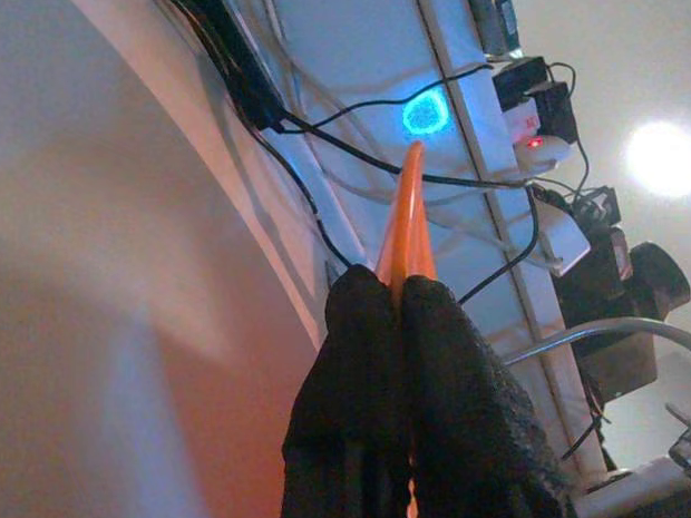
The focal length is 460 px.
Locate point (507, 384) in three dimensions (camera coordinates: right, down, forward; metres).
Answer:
(0.024, 0.018, 0.064)

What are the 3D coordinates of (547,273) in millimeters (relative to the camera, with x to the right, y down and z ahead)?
(255, 19, 558)

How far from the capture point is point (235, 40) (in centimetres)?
35.7

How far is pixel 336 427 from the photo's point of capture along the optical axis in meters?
0.060

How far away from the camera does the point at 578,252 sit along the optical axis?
1.793ft

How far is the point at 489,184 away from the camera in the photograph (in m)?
0.493

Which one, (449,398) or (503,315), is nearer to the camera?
(449,398)

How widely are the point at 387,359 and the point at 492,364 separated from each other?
0.61 inches

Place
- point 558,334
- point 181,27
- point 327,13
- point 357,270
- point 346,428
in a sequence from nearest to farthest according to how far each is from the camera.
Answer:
point 346,428 < point 357,270 < point 181,27 < point 327,13 < point 558,334

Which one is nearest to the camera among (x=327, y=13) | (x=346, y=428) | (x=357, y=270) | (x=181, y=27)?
(x=346, y=428)

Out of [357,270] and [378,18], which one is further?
[378,18]

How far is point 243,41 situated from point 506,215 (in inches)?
13.62

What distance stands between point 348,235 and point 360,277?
0.424 meters

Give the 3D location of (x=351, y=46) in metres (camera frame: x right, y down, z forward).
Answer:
(0.006, -0.212, 0.445)

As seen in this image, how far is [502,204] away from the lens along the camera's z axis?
0.528m

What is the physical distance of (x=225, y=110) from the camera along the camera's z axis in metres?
0.326

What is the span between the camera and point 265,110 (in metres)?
0.381

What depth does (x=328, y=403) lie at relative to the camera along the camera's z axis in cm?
6.3

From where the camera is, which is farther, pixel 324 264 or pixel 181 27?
pixel 324 264

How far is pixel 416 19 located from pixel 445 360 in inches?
18.49

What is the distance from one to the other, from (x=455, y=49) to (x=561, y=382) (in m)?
0.477

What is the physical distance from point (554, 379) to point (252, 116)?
54.5 centimetres

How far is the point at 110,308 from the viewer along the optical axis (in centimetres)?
10.5
